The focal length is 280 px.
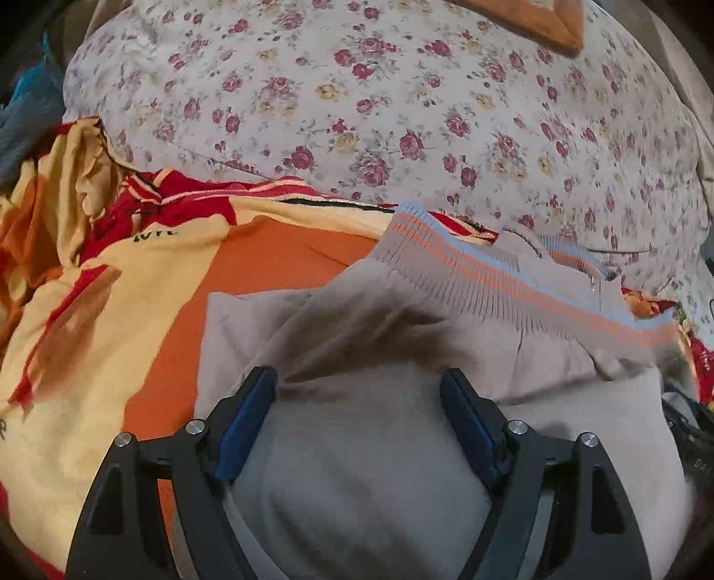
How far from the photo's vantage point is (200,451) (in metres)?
0.062

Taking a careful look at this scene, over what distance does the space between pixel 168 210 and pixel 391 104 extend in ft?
0.795

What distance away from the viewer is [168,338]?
119mm

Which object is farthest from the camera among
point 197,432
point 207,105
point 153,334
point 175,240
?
point 207,105

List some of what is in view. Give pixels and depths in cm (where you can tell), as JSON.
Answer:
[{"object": "floral bedsheet", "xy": [401, 111], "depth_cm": 21.7}, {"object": "taupe sweatshirt", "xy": [379, 321]}]

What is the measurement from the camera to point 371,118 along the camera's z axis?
0.720 feet

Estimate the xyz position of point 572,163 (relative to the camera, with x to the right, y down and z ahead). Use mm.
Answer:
(261, -164, 223)

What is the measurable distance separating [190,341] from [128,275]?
2.93 inches

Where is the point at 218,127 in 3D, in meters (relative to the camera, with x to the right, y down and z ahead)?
(-0.145, -0.181, 0.221)

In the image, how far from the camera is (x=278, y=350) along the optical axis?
11.8 cm

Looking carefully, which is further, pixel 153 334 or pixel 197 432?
pixel 153 334

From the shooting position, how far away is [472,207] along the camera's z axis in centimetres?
25.0

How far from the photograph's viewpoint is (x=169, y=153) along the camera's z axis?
0.228 metres

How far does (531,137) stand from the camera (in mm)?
219

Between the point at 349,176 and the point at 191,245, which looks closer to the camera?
the point at 191,245

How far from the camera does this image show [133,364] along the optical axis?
102 millimetres

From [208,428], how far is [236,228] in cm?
16.0

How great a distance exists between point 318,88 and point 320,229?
0.499 ft
